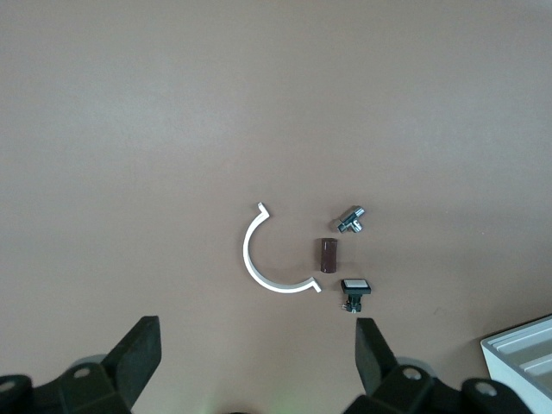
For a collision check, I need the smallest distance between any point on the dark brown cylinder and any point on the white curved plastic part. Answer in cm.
1.9 centimeters

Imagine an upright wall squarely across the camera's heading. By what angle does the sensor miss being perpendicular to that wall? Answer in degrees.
8 deg

